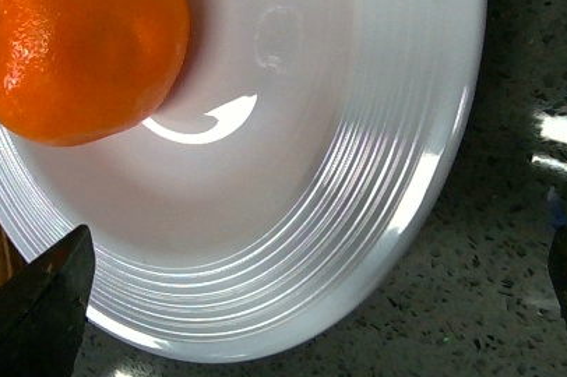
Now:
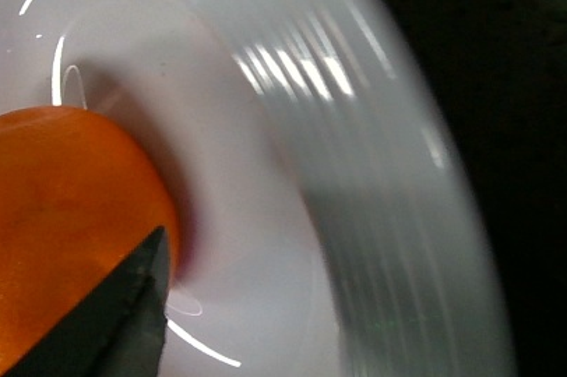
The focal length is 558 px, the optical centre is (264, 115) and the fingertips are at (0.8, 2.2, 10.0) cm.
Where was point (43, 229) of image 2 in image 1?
out of view
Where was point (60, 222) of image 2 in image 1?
out of view
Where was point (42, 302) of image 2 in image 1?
[89, 47]
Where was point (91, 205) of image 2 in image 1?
out of view
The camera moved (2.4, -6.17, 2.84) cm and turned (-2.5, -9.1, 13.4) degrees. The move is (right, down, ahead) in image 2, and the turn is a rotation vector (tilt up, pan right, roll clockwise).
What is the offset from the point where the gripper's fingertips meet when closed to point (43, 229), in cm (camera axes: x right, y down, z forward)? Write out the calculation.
Match in image 1: out of view, so can't triangulate
Estimated depth ≈ 12.6 cm
Right of the camera = (x − centre x) × depth / focal length = (43 − 264) × 12.6 / 558 = -5.0 cm
Down from the camera = (y − centre y) × depth / focal length = (229 − 115) × 12.6 / 558 = 2.6 cm
From the fingertips = (right, down, depth) − fingertips = (-5.0, 2.6, 12.6) − (0.8, 2.2, 10.0) = (-5.8, 0.4, 2.6) cm
Would closing now pinch that exact spot? no
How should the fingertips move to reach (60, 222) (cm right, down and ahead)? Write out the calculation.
Match in image 1: out of view, so can't triangulate
Estimated depth ≈ 12.8 cm
Right of the camera = (x − centre x) × depth / focal length = (60 − 264) × 12.8 / 558 = -4.7 cm
Down from the camera = (y − centre y) × depth / focal length = (222 − 115) × 12.8 / 558 = 2.5 cm
From the fingertips = (right, down, depth) − fingertips = (-4.7, 2.5, 12.8) − (0.8, 2.2, 10.0) = (-5.5, 0.3, 2.8) cm
Would closing now pinch that exact spot? no
